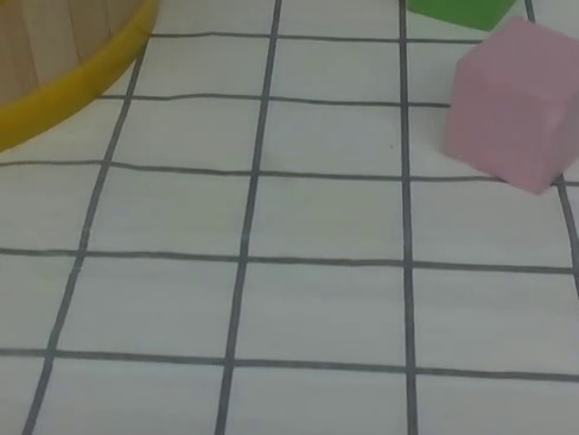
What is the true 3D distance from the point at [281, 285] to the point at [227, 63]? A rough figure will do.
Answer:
about 4 inches
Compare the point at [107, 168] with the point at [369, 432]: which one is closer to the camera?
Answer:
the point at [369, 432]
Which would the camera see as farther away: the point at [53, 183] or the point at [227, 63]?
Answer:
the point at [227, 63]
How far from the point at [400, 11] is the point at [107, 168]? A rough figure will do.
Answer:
about 5 inches
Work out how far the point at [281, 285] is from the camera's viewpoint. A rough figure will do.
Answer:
about 12 inches
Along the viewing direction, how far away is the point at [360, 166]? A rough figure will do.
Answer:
about 14 inches
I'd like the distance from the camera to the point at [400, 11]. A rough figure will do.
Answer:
about 16 inches
